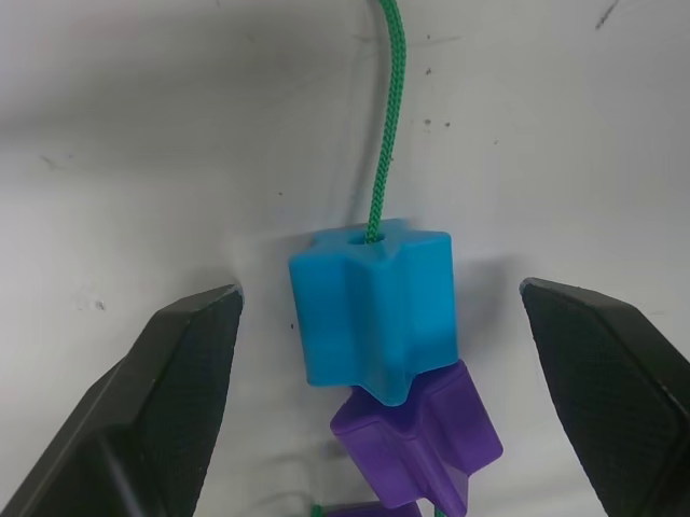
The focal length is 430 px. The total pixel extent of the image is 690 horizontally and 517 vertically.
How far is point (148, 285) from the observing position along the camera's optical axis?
102 millimetres

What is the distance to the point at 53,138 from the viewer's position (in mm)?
90

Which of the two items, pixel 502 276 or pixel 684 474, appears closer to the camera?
pixel 684 474

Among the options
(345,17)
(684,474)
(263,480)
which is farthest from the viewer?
(263,480)

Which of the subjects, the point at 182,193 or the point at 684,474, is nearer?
the point at 684,474

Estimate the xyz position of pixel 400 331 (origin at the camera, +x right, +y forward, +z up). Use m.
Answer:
(0.011, 0.084, -0.015)

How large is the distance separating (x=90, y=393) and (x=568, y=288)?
0.091 metres

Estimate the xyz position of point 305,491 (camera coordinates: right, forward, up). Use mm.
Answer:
(-12, 125, -70)

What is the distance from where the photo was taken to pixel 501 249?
0.109 meters

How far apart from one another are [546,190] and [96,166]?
10.7 cm

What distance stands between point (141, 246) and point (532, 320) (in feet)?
0.307

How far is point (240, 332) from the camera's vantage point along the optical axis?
106 mm

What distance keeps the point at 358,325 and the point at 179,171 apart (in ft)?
0.174

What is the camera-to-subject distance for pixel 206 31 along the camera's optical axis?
0.088 m

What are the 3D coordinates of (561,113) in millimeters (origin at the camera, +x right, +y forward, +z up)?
(53, 102, 35)

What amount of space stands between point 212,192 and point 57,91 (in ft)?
0.122

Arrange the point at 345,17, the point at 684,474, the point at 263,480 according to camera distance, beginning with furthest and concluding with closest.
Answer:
the point at 263,480 > the point at 345,17 > the point at 684,474

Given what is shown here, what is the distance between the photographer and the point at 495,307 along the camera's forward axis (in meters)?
0.112

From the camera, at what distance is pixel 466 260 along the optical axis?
0.108 metres

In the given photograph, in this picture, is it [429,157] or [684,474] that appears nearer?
[684,474]

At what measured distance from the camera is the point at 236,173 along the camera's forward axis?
98 millimetres

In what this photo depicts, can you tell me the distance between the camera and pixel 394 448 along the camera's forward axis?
93 millimetres
